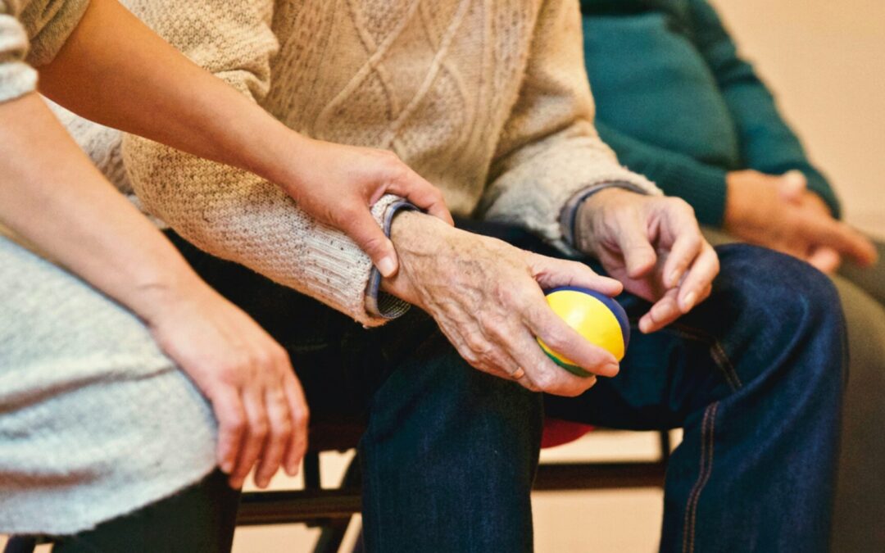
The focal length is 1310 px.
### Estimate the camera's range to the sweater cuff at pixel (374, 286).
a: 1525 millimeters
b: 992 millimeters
b: 992 millimeters

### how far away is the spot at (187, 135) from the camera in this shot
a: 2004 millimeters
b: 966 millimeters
b: 966 millimeters

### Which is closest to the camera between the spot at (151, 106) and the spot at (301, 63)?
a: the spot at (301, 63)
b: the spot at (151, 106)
b: the spot at (151, 106)

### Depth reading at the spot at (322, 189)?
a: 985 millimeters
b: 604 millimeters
a: 985 millimeters

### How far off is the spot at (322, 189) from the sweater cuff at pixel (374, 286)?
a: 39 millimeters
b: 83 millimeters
b: 83 millimeters

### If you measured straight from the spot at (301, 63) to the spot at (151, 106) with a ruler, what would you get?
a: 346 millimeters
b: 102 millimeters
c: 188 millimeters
c: 188 millimeters

